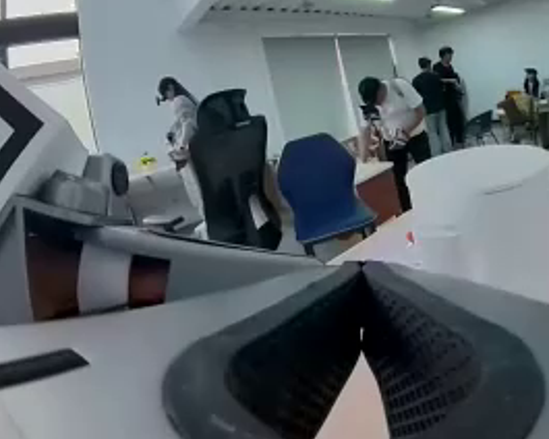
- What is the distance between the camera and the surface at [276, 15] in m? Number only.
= 4.06
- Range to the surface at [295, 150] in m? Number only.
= 1.77
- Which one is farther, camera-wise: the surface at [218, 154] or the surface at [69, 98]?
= surface at [69, 98]
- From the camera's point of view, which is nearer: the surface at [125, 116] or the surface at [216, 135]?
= surface at [216, 135]
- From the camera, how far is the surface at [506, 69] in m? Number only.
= 3.77
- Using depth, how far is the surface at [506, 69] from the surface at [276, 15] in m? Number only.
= 3.96
